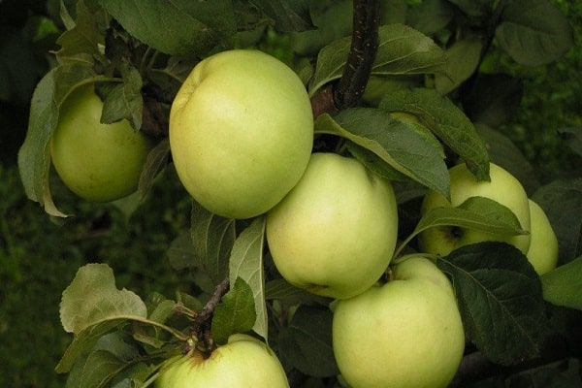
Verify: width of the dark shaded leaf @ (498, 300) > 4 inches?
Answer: No.
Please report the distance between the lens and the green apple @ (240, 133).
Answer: About 26.0 inches.
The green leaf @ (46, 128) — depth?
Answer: About 28.9 inches.
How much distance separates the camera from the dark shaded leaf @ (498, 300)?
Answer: About 29.2 inches.
